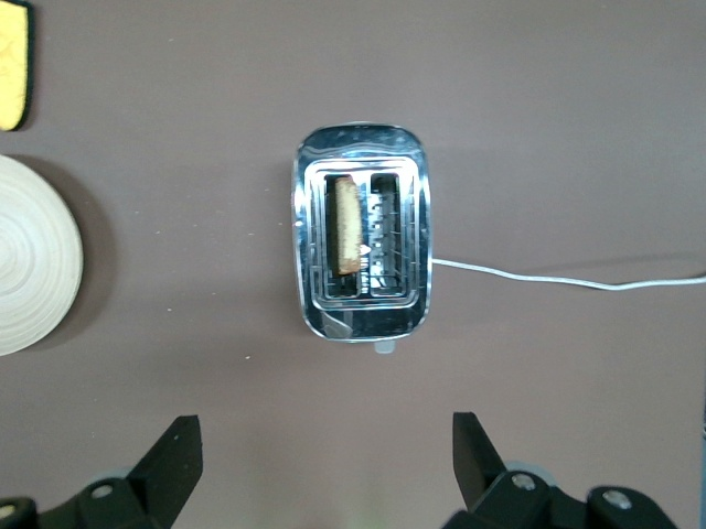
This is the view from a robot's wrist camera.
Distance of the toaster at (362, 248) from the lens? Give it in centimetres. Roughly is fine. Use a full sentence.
The toaster at (362, 248) lies at roughly 48 cm from the camera.
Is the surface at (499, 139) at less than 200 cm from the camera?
Yes.
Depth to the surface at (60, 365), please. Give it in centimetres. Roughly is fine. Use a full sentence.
The photo places the surface at (60, 365) at a depth of 67 cm.
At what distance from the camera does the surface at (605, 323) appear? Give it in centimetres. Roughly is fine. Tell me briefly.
The surface at (605, 323) sits 69 cm from the camera.
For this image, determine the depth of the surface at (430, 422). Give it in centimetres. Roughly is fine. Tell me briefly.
The surface at (430, 422) sits 70 cm from the camera.
